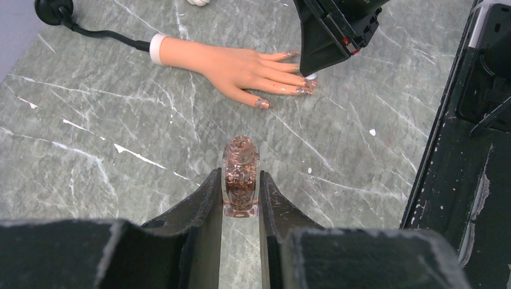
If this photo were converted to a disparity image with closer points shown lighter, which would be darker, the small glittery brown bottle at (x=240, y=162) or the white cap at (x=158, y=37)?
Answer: The white cap
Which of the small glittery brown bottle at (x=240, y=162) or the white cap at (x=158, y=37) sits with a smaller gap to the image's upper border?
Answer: The white cap
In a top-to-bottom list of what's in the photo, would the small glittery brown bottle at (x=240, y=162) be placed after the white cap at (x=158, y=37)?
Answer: Yes
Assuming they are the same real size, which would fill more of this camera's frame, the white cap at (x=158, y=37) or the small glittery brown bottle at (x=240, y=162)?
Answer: The small glittery brown bottle
